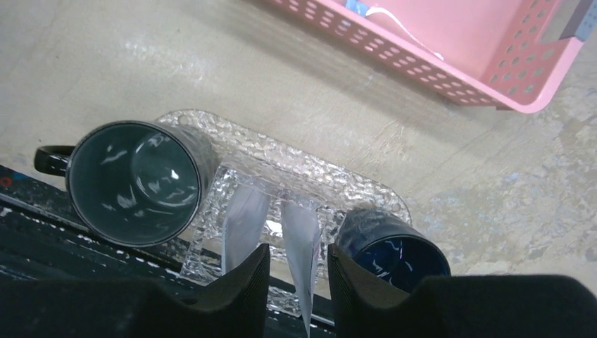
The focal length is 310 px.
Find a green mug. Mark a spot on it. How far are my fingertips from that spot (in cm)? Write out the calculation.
Where the fingertips would meet: pixel (299, 248), depth ≈ 14.6 cm
Green mug: pixel (137, 169), depth ≈ 27.8 cm
Forward = object depth - fingertip depth = 27.8 - 14.6 = 13.2 cm
Right of the fingertips ≈ -15.0 cm
Down from the fingertips ≈ -3.9 cm
Total distance = sqrt(forward^2 + right^2 + down^2) = sqrt(13.2^2 + (-15.0)^2 + (-3.9)^2) = 20.4 cm
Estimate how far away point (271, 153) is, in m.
0.30
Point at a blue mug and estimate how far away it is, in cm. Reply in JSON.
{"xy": [407, 260], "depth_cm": 30.3}
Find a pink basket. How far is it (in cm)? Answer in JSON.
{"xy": [500, 70], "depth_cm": 28.1}
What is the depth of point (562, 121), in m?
0.32
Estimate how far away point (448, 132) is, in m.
0.31
